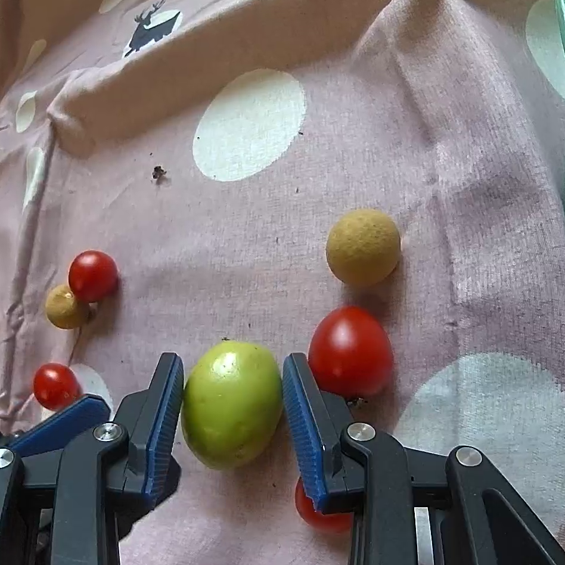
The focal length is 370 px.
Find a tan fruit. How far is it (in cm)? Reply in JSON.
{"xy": [364, 248], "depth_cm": 11.2}
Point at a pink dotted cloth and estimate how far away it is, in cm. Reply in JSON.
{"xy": [295, 9], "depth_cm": 15.9}
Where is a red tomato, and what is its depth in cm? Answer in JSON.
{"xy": [350, 351], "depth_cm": 10.4}
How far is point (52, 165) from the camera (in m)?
0.248
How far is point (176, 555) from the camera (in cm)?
11.7
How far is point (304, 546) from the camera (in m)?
0.106
